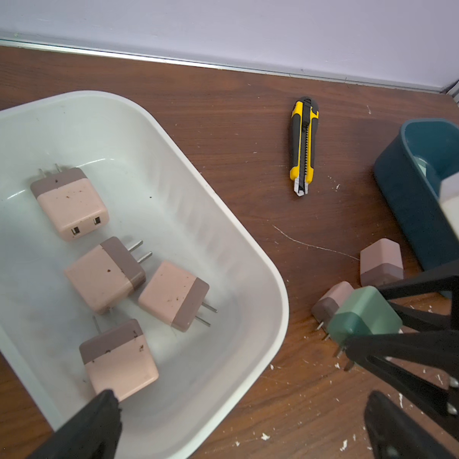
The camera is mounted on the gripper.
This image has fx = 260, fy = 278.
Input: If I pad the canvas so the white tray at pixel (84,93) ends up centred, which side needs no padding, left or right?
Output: right
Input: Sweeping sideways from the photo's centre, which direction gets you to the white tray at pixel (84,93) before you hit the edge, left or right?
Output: left
